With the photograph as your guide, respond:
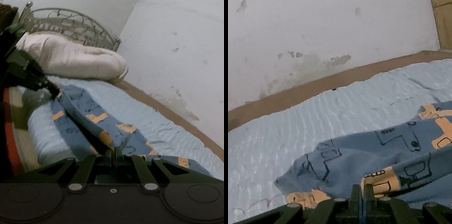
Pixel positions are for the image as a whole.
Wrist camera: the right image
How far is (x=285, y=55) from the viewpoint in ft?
4.692

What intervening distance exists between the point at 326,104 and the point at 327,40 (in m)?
0.995

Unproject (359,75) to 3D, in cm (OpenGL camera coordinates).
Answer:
(10.6, 20.4, -118.5)

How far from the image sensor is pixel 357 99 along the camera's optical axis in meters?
0.544

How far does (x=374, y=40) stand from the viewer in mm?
1494

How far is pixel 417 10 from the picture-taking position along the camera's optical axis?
1468 mm

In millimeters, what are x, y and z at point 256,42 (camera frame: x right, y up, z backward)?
(-588, 493, -1372)

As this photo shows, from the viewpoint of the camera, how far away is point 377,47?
4.957ft

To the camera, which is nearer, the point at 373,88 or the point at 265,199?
the point at 265,199

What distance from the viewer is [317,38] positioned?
1434mm

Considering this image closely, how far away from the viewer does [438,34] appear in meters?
1.535

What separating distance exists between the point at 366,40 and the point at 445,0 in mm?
676

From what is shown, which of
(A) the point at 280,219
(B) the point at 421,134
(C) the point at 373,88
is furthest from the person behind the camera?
(C) the point at 373,88

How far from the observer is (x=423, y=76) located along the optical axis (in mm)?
564

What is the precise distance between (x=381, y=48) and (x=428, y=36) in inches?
16.27

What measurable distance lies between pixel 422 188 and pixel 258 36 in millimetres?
1491
